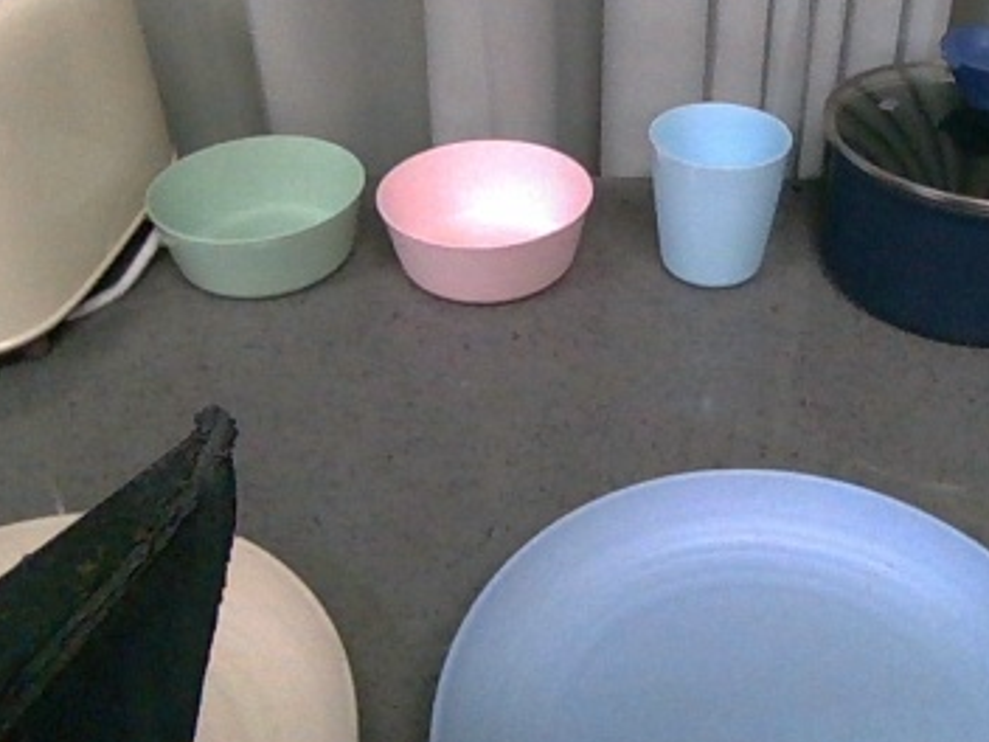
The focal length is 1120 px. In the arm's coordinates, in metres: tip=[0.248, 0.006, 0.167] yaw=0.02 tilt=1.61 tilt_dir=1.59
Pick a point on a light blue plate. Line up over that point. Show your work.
Light blue plate: at (729, 670)
Spot straight below the gripper: below the image
Error right in the image: about 0.032 m
Error up in the image: about 0.199 m
Image right, in the arm's axes = (cos(yaw), sin(yaw)) = (cos(0.02), sin(0.02)) = (1.000, 0.020)
Image up, in the arm's axes = (-sin(yaw), cos(yaw)) = (-0.020, 1.000)
Move = error right * image right + error up * image up = 0.032 * (1.000, 0.020) + 0.199 * (-0.020, 1.000) = (0.028, 0.200) m
New position = tip + move = (0.248, 0.006) + (0.028, 0.200) = (0.276, 0.206) m
Distance to move = sqrt(0.028^2 + 0.200^2) = 0.202 m
Lined up before the move (within 0.02 m)? 0.202 >= 0.02, so no
